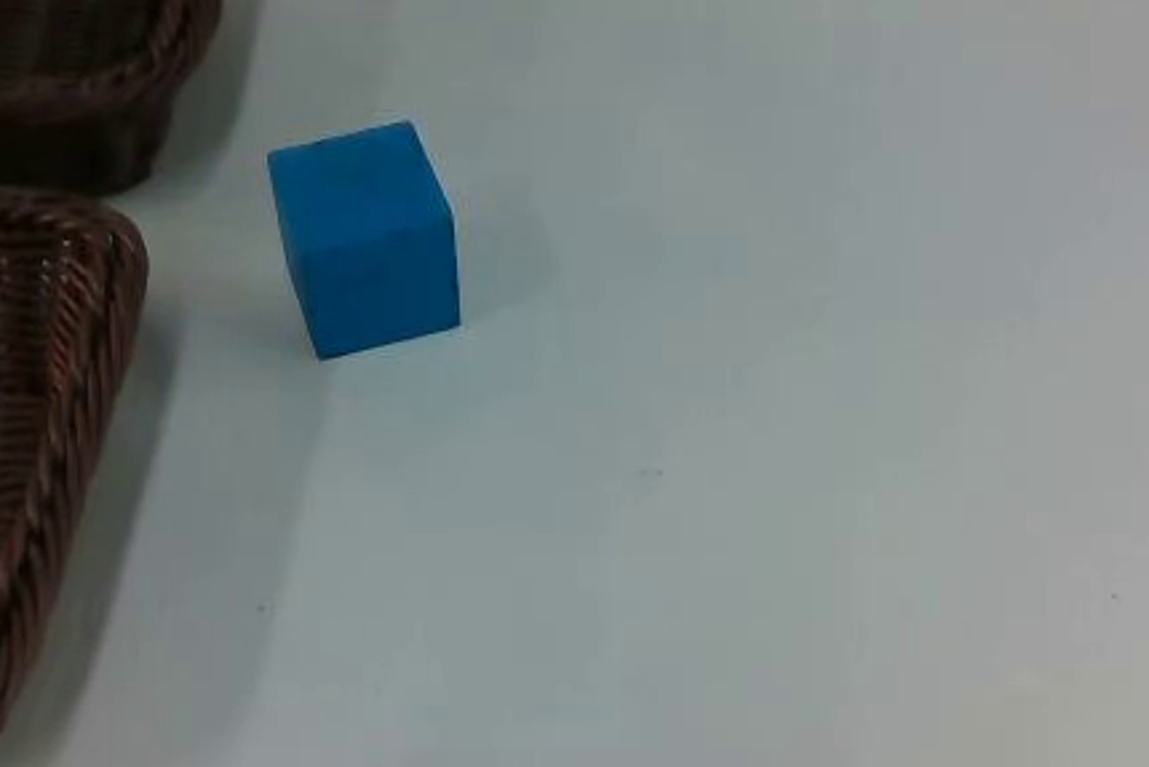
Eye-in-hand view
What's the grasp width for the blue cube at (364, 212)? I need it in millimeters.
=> ~52 mm
